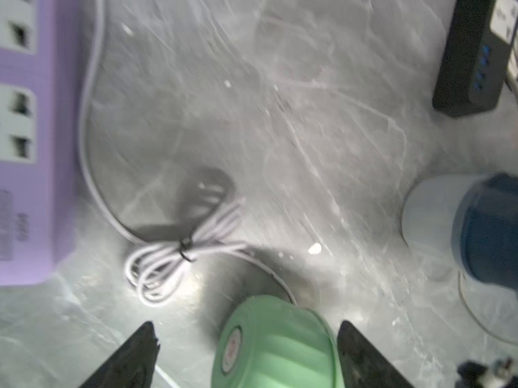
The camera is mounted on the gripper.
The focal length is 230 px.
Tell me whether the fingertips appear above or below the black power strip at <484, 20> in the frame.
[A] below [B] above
A
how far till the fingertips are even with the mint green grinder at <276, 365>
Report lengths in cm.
0.9 centimetres.
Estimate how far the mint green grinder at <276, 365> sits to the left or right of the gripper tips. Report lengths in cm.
1.3 centimetres to the right.
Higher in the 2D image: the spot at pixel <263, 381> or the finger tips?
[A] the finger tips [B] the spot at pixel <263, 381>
A
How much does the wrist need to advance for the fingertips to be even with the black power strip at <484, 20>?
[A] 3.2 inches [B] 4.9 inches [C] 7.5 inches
C
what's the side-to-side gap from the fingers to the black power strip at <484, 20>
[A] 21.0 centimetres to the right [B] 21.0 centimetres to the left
A
